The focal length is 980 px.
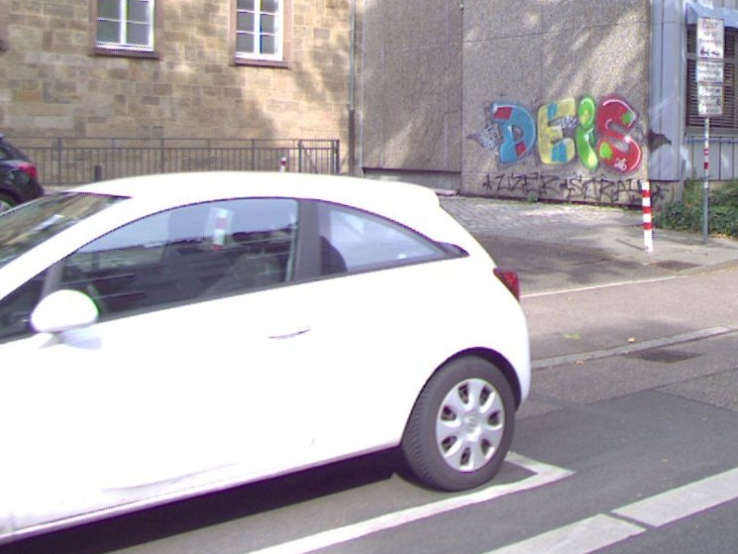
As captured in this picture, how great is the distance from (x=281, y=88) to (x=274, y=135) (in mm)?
1212

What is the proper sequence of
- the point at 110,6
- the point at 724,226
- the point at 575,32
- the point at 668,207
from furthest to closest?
the point at 110,6
the point at 575,32
the point at 668,207
the point at 724,226

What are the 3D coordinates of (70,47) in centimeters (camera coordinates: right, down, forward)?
(-676, -508, 2278)

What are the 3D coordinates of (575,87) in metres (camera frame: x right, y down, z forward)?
(4.49, -3.94, 20.79)

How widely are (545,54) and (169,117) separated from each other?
931 cm

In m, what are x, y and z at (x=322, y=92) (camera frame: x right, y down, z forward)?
(-1.23, -4.85, 26.73)

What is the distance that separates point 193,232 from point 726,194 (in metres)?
13.8

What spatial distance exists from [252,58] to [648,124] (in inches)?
426

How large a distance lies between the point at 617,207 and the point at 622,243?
6.10 m

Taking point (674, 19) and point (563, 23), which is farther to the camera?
point (563, 23)

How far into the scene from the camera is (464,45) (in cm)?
2377

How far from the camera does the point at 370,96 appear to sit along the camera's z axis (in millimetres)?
27179

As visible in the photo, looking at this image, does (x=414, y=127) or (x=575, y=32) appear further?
(x=414, y=127)

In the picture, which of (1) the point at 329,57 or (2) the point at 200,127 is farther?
(1) the point at 329,57

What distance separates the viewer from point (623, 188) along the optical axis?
65.4ft

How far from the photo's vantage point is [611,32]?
19.8m

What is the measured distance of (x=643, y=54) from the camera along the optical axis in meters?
19.1

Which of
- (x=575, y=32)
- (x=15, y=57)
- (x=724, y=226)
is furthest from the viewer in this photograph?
(x=15, y=57)

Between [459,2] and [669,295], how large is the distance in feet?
49.6

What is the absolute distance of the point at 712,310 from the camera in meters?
9.72

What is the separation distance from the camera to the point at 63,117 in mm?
22907

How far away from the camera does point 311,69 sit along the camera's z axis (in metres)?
26.5

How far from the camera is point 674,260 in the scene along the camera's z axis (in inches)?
491
